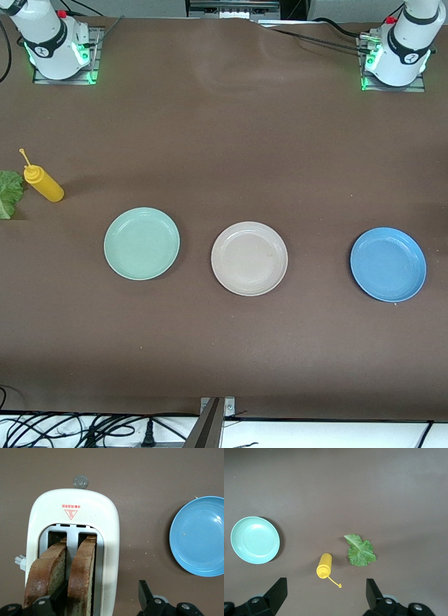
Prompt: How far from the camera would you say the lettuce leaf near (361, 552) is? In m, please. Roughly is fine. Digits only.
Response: 0.56

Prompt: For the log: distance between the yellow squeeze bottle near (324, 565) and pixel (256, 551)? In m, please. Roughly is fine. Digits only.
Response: 0.33

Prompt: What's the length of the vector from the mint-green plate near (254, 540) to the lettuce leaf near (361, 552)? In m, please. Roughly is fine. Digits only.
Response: 0.45

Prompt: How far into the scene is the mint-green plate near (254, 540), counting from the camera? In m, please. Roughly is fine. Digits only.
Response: 0.57

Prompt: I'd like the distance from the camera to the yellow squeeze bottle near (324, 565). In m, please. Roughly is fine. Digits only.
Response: 0.45

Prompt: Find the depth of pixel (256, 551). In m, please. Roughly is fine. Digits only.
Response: 0.57

